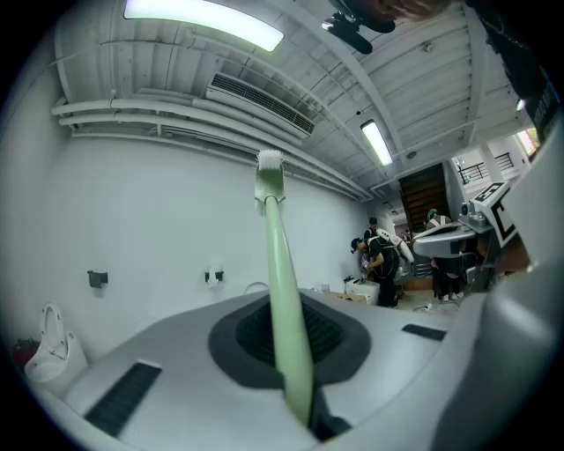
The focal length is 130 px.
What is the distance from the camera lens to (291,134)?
4.832 feet

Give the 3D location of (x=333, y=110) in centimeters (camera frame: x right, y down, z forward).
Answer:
(63.0, -143.8, 130.0)

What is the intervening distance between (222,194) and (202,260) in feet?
2.415

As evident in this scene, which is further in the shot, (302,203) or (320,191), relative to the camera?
(320,191)

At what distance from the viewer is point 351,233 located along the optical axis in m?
3.018

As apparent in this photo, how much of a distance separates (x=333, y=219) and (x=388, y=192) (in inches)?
99.45

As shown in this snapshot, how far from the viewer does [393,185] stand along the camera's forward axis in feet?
9.889

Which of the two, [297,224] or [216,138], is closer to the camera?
[216,138]

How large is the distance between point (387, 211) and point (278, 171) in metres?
6.050

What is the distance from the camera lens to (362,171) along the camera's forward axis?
8.899 feet

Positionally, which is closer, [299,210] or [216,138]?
[216,138]

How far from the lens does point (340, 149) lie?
2020mm

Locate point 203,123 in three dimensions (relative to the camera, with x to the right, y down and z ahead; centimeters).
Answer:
(-80.9, -102.6, 102.9)

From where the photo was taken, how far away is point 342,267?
246.2cm

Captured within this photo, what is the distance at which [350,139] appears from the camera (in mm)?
1789

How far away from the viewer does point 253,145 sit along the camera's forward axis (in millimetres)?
1411

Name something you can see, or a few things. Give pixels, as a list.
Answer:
- handle (285,290)

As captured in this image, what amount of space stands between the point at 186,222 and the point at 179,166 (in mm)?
635
